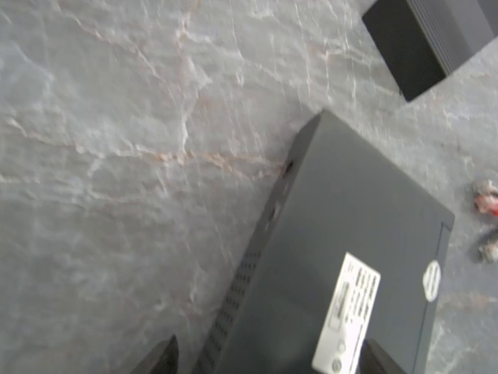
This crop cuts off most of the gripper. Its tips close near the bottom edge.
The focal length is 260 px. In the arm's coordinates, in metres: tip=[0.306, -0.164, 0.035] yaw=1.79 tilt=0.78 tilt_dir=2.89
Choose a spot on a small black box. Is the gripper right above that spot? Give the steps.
Small black box: pixel (430, 27)
Where the gripper would land: (260, 358)
Gap right in the image ≈ 0.113 m
Gap up in the image ≈ 0.170 m
Image right, in the arm's axes = (cos(yaw), sin(yaw)) = (cos(1.79), sin(1.79)) = (-0.217, 0.976)
Image up, in the arm's axes = (-sin(yaw), cos(yaw)) = (-0.976, -0.217)
Move = gap right × image right + gap up × image up = 0.113 × (-0.217, 0.976) + 0.170 × (-0.976, -0.217) = (-0.190, 0.073) m
Goal = tip + move = (0.306, -0.164) + (-0.190, 0.073) = (0.116, -0.091) m
Distance to move = √((-0.190)² + 0.073²) = 0.204 m
Lined up (within 0.02 m)? 0.204 ≥ 0.02, so no
